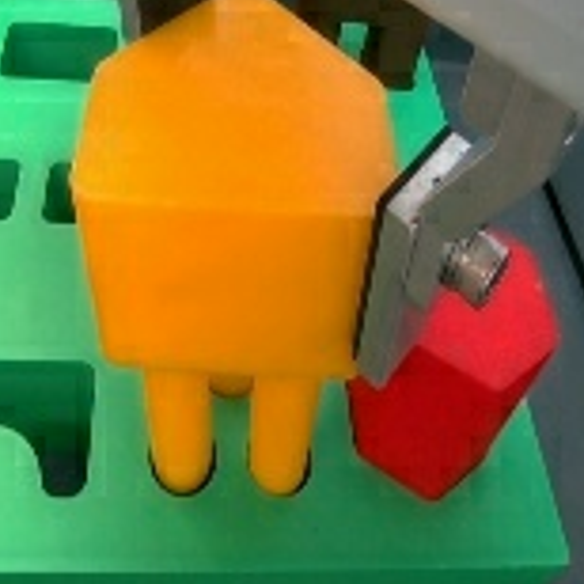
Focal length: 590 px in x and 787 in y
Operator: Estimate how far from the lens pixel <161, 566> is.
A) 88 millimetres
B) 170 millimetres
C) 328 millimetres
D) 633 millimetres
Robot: B) 170 millimetres
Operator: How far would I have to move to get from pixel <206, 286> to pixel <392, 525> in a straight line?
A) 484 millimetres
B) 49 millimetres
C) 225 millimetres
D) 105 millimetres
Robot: D) 105 millimetres
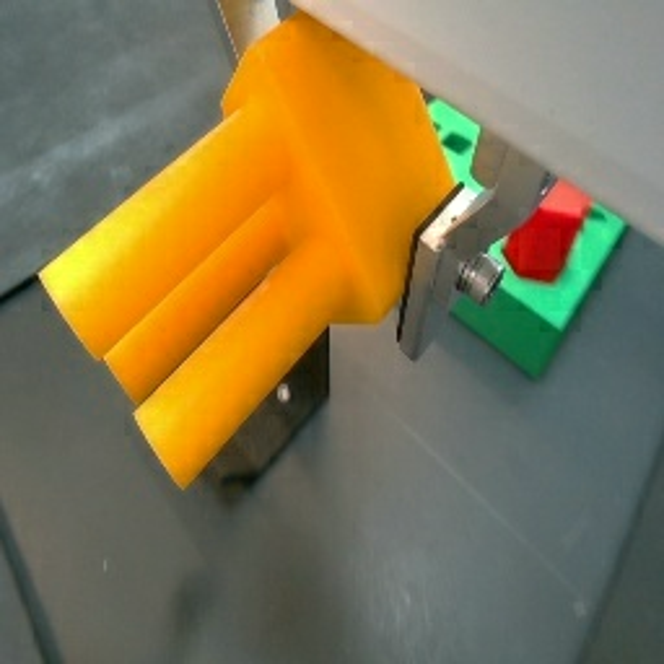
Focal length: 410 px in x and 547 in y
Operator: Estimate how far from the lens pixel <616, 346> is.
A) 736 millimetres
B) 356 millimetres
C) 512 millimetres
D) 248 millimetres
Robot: B) 356 millimetres
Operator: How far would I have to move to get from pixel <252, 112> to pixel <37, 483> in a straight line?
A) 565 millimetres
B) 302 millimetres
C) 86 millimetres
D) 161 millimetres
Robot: B) 302 millimetres
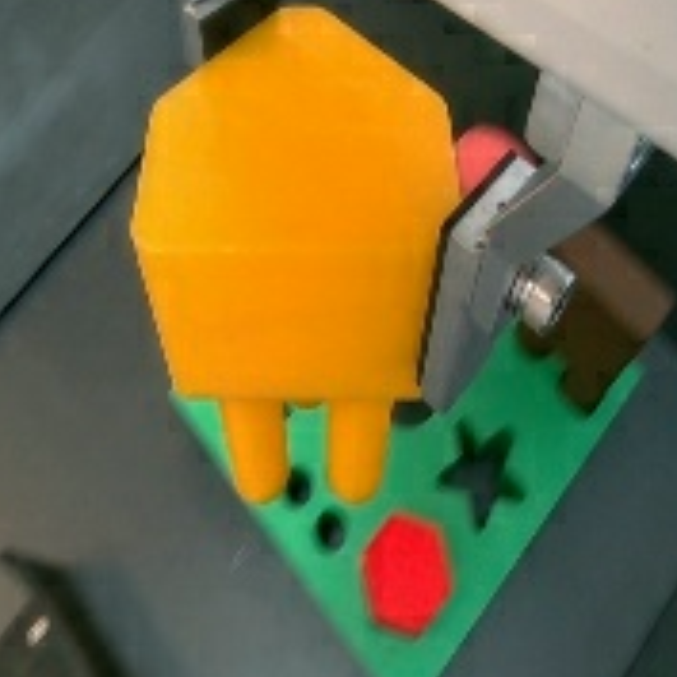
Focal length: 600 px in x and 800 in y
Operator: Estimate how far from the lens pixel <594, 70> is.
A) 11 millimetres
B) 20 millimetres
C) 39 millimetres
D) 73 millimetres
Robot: D) 73 millimetres
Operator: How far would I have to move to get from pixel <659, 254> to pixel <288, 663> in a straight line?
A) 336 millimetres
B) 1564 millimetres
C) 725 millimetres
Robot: A) 336 millimetres
